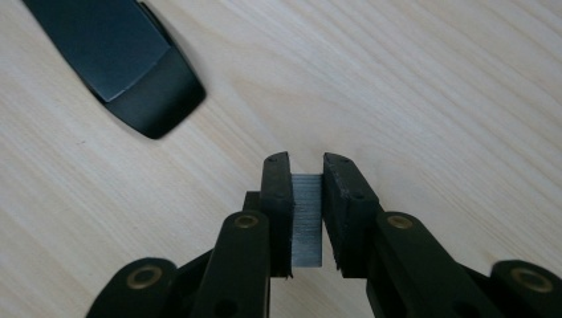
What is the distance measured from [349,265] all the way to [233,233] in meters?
0.034

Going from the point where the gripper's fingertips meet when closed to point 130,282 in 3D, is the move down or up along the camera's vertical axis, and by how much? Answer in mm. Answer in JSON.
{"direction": "down", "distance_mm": 17}

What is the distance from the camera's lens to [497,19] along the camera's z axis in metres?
0.150

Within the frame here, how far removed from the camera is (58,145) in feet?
0.512

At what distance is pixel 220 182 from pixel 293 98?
0.191 ft

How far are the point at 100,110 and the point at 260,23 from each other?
99mm

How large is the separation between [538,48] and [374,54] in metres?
0.084

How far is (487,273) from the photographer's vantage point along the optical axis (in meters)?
0.143

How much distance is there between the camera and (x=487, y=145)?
147 mm

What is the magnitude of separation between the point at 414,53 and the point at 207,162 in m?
0.123

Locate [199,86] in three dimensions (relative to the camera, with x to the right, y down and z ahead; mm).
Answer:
(-41, -37, 147)

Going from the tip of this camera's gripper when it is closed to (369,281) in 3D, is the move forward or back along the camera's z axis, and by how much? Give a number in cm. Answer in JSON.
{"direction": "back", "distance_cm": 3.7}

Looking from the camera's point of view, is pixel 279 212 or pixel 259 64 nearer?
pixel 279 212

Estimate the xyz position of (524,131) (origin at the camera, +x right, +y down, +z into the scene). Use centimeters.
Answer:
(12.5, -1.4, 14.6)

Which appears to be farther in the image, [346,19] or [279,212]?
[346,19]

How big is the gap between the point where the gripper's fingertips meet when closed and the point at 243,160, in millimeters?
48

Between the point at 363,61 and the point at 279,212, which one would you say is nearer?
the point at 279,212

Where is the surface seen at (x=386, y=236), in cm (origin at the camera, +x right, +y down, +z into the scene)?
(2.4, 1.8, 6.6)

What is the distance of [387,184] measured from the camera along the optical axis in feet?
0.484

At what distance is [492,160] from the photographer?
0.146 m

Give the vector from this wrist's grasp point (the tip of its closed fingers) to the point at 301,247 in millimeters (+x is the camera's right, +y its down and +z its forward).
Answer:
(-1, 25, -8)

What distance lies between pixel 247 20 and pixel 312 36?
0.119 feet

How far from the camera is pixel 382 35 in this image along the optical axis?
152mm

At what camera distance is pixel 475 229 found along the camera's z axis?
145 mm

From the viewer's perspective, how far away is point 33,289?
0.152 metres
